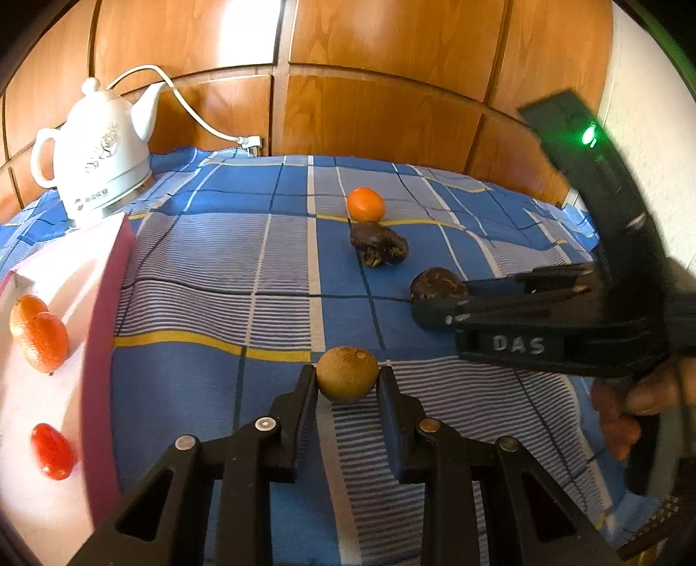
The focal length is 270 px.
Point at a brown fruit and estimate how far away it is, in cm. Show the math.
Location: (346, 372)
Endpoints: (316, 374), (377, 374)
Size in pixels = 377 − 316 = 61 px
True size ≈ 2.6 cm
Distance = focal length × true size ÷ size in pixels = 270 × 2.6 ÷ 61 = 11.5 cm
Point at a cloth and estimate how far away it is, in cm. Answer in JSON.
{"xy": [245, 280], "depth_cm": 17.4}
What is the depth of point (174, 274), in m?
0.162
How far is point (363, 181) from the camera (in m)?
0.331
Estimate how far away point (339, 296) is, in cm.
17.9
